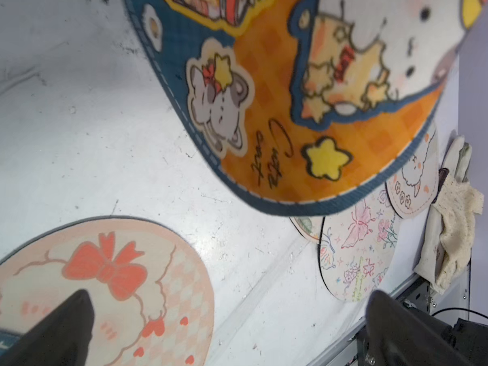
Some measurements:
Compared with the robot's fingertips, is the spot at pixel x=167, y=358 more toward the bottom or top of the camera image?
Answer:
bottom
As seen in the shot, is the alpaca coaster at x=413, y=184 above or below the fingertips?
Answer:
above
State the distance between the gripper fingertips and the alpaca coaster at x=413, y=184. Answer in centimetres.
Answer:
43.7 centimetres
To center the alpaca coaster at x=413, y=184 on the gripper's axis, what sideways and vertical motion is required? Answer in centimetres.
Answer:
right by 28.2 centimetres, down by 14.9 centimetres
